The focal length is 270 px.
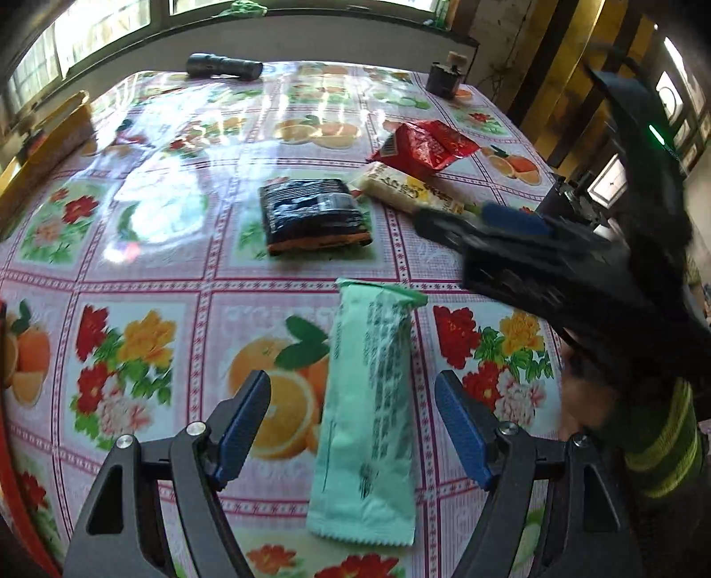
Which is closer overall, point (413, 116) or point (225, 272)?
point (225, 272)

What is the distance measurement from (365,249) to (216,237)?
0.101m

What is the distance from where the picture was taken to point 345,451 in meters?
0.103

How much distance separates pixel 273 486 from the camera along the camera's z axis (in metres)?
0.108

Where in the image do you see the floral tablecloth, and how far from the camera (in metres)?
(133, 285), 0.140 metres

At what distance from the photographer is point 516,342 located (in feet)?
0.530

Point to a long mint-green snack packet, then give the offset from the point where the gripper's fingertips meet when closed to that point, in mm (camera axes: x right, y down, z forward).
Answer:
(369,409), offset (7, 12, -20)

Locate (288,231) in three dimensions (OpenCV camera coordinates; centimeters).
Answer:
(-3.8, -4.1, 15.7)

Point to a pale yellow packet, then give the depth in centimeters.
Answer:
(411, 189), 18.8 centimeters

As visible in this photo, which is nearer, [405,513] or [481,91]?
[405,513]

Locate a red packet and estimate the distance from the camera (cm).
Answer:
[425, 147], 18.6 cm

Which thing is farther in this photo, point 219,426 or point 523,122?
point 523,122

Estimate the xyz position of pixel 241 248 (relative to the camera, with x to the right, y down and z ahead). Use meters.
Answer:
(-0.071, -0.033, 0.164)

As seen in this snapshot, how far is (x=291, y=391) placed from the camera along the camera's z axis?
0.132 m

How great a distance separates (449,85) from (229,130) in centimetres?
36.4

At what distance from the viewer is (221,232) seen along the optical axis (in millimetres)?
167

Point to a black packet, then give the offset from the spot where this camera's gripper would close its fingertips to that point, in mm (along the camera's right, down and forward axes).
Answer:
(313, 216), offset (-23, -86, 30)

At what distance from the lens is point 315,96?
28.6cm

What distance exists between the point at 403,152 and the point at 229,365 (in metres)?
0.204

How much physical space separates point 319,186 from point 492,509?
0.188 m

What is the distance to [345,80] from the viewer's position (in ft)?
1.090

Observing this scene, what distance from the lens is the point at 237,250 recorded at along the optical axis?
163 mm
